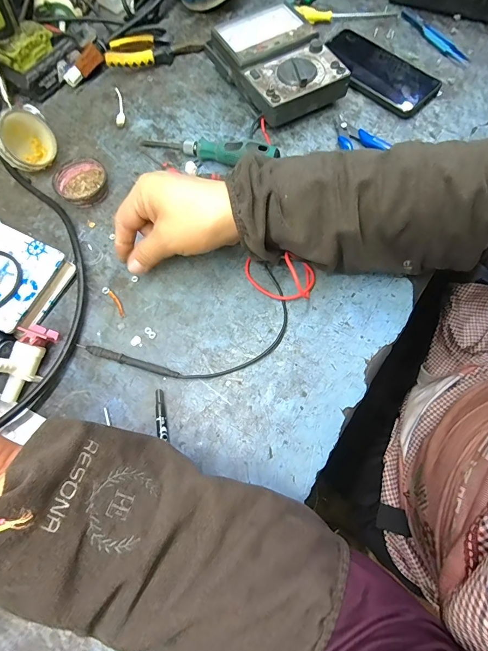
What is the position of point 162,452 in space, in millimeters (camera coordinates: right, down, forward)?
(-56, 88, 233)

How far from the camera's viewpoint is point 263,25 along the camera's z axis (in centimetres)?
46.7

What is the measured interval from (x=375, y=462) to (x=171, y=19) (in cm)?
74.8

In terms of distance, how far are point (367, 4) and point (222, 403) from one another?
2.048 feet

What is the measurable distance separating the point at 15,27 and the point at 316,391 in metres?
0.575

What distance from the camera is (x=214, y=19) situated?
1.755 ft

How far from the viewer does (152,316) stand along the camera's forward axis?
36.1 cm

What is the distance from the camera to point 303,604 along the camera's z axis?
197 millimetres

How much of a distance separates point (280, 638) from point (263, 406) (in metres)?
0.165

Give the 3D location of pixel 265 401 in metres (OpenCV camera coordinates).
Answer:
(0.021, 0.072, 0.319)

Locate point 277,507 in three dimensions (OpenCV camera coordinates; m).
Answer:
(0.024, 0.130, 0.238)

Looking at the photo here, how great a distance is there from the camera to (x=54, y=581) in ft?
0.565

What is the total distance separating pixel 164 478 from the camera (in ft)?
0.716

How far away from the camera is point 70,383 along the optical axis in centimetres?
34.1

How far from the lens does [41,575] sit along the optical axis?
0.171 metres

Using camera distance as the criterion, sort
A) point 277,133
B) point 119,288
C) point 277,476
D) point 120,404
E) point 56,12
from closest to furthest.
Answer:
point 277,476
point 120,404
point 119,288
point 277,133
point 56,12

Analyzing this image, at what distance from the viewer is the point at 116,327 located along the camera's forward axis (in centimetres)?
35.9

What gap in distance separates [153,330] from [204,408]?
98 mm

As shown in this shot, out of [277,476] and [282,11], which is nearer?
[277,476]

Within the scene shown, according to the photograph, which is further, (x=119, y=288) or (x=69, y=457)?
(x=119, y=288)

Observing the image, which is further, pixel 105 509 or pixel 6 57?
pixel 6 57

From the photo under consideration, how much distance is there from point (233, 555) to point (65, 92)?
0.602m

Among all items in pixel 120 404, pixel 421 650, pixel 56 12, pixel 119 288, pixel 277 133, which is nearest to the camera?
pixel 421 650
